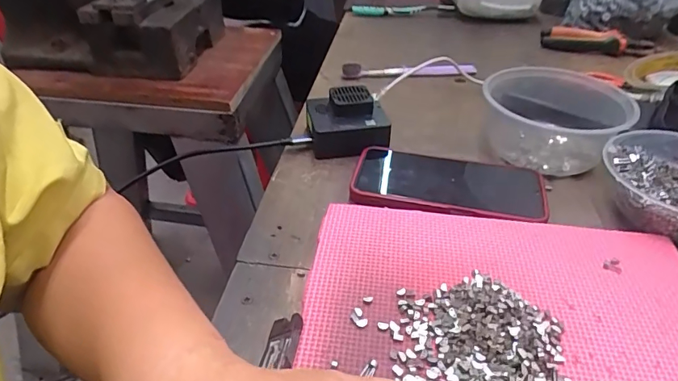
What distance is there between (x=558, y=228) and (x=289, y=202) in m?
0.225

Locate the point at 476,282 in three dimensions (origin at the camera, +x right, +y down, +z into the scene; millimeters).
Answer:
(93, 62, 319)

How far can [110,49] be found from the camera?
2.226 ft

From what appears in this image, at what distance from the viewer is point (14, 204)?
237 millimetres

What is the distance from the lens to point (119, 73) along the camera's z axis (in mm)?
699

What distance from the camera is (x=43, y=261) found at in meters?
0.275

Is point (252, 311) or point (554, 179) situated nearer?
point (252, 311)

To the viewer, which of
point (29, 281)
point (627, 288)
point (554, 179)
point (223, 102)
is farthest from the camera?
point (223, 102)

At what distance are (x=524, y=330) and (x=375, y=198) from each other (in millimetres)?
162

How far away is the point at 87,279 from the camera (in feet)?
0.878

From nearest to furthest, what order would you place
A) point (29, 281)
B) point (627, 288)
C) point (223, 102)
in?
point (29, 281) < point (627, 288) < point (223, 102)

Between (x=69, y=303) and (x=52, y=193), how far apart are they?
0.062 meters

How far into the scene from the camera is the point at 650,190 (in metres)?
0.367

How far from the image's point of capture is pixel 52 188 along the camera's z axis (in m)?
0.254

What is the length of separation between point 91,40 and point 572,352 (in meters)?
0.715

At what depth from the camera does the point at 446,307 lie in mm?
304

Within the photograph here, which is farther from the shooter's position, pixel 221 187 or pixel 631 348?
pixel 221 187

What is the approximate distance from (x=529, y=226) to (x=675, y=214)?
10.2cm

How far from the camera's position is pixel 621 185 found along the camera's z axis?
0.381 metres

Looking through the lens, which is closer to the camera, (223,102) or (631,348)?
(631,348)

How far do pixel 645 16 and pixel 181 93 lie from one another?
72.4 cm

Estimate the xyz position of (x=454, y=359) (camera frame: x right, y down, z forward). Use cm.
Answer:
(6.7, 9.8, 27.3)

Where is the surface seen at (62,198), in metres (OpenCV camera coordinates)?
(-0.158, 0.004, 0.268)
